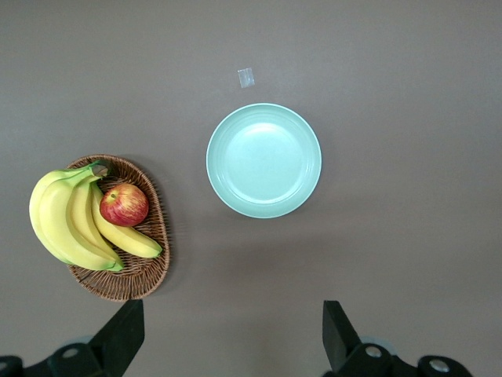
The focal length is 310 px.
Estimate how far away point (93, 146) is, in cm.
56.3
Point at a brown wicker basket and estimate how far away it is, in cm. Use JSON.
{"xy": [142, 275], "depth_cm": 58.5}
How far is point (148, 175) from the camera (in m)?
0.565
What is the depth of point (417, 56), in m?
0.500
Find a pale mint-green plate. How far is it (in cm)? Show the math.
Position in the image: (263, 151)
Edges: (206, 160), (321, 160)
Size in pixels = 321 − 206 = 115 px
Actual size ≈ 19.7 cm
Distance from the camera = focal length × actual size ÷ size in pixels = 310 × 19.7 ÷ 115 = 53.1 cm
